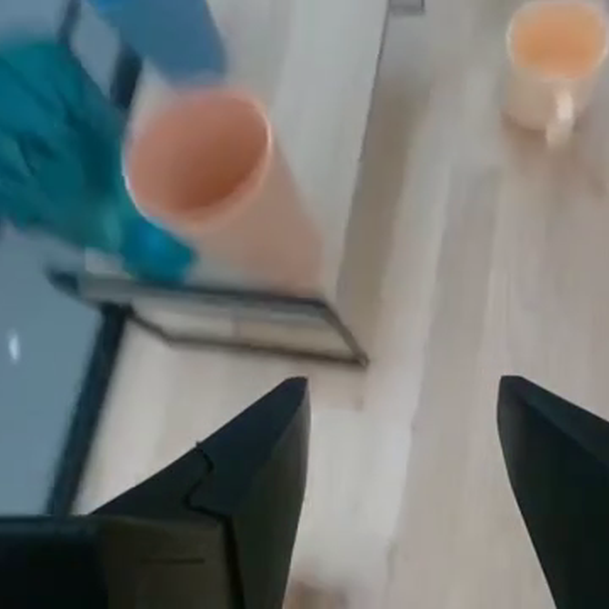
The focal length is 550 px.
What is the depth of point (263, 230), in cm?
28.0
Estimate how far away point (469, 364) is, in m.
0.48
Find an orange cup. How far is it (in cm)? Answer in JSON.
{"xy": [210, 185], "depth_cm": 31.0}
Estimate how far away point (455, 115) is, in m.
0.56
